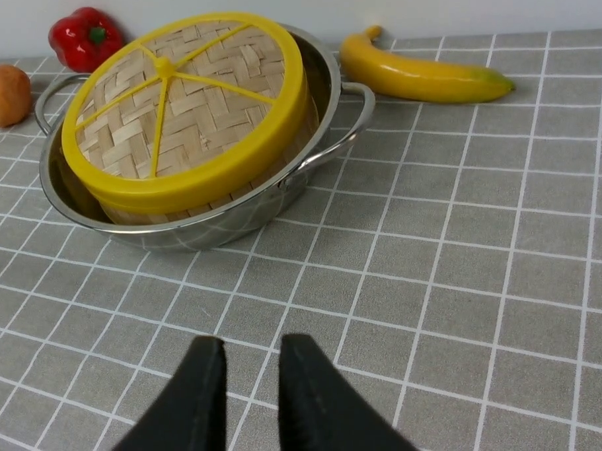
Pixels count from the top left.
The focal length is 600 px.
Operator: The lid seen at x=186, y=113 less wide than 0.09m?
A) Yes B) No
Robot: B)
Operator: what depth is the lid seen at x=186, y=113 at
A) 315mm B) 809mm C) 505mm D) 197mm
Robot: C)
